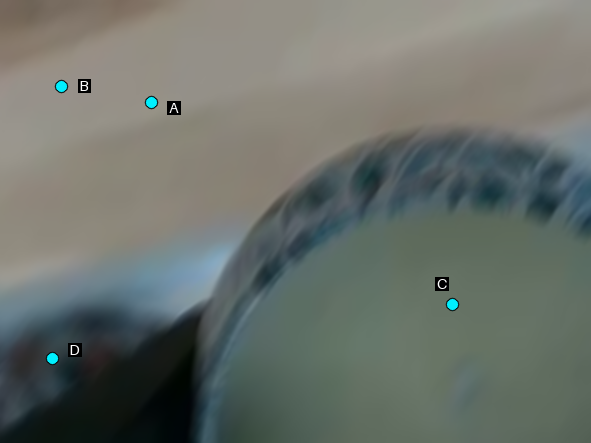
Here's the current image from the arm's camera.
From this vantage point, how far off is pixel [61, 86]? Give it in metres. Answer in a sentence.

I'd estimate 0.28 m.

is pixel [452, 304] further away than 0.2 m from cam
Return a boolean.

false

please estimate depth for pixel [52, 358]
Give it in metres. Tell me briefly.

Maybe 0.14 m.

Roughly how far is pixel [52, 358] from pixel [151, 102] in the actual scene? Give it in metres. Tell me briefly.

approx 0.16 m

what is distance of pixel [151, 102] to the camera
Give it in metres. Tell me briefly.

Roughly 0.29 m.

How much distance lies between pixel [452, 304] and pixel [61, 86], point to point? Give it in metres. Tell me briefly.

Just about 0.22 m.

